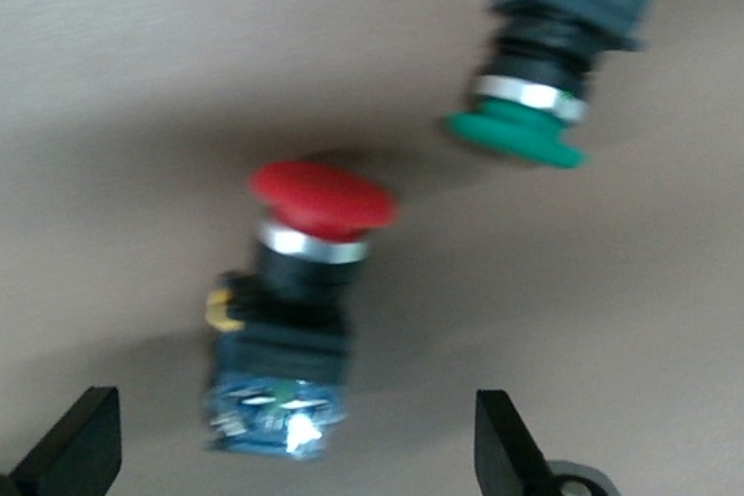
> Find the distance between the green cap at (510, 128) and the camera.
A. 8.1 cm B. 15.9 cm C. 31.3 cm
B.
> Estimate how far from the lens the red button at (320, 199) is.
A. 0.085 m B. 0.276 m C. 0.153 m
C.
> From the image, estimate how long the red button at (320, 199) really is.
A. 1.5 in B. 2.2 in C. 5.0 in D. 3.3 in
A.
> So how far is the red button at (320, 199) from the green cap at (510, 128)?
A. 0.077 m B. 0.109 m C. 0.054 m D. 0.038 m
C.
